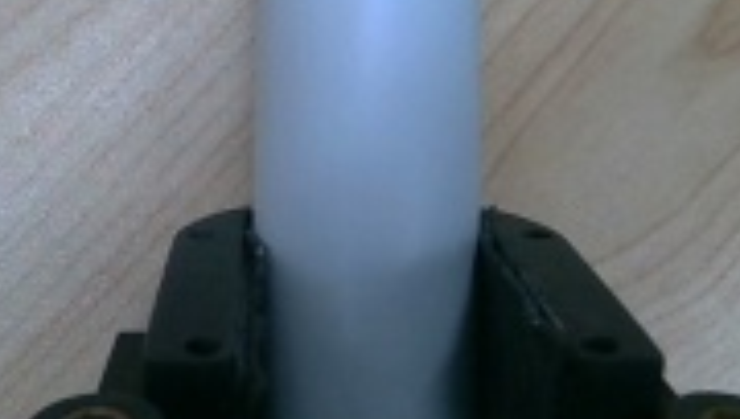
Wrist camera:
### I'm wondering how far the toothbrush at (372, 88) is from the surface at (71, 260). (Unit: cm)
4.5 cm

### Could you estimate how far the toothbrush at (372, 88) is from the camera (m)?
0.089 m

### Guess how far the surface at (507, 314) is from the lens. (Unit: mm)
87 mm

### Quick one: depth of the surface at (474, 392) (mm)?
95 mm

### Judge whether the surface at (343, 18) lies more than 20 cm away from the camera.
no

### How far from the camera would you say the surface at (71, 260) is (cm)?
10.7 cm

